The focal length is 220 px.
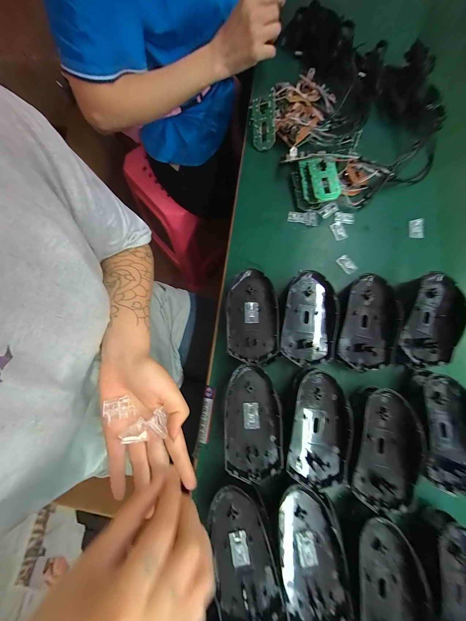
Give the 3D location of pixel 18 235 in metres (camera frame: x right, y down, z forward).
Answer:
(-0.159, -0.055, 0.162)

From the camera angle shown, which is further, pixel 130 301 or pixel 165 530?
pixel 130 301

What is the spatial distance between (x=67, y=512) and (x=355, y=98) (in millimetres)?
1195

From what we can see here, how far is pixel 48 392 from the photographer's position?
199 mm

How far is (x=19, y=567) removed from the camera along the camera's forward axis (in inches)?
23.95

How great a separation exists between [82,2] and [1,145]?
0.273 m

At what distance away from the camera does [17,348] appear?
168mm

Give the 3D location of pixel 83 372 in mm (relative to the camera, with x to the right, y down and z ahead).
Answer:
(-165, 69, 242)

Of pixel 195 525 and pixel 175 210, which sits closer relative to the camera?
pixel 195 525

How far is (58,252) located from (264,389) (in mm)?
245

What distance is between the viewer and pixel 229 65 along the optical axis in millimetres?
357

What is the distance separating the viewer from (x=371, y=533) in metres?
0.215

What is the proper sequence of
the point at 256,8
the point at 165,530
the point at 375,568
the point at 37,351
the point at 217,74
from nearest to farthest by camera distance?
the point at 165,530 → the point at 37,351 → the point at 375,568 → the point at 256,8 → the point at 217,74

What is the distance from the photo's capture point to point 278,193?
35.5cm

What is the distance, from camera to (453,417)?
0.240 m

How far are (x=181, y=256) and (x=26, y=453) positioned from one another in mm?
784

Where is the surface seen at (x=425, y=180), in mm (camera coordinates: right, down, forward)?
(306, -207, 348)

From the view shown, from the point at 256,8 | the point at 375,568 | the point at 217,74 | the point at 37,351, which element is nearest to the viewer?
the point at 37,351

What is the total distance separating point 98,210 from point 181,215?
1.485 feet

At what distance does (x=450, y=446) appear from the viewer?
0.234 m

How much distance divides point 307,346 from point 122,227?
28.9cm

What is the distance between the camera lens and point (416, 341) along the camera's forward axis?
0.256 m

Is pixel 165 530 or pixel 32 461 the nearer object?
pixel 165 530
